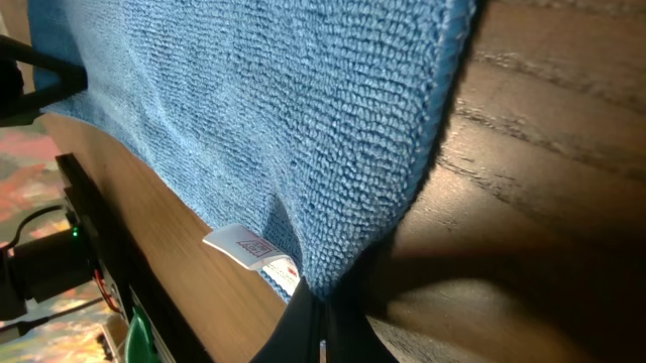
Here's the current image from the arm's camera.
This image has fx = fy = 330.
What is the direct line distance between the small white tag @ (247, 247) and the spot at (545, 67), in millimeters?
90 millimeters or so.
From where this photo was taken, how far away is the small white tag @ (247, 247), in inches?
Close to 4.2 inches.
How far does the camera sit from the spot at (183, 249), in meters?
Roughly 0.204 meters.
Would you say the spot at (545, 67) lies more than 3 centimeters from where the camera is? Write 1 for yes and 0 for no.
1
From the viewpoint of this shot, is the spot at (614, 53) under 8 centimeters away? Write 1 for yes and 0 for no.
1
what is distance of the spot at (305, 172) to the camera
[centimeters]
Roughly 8.4 centimeters from the viewpoint.
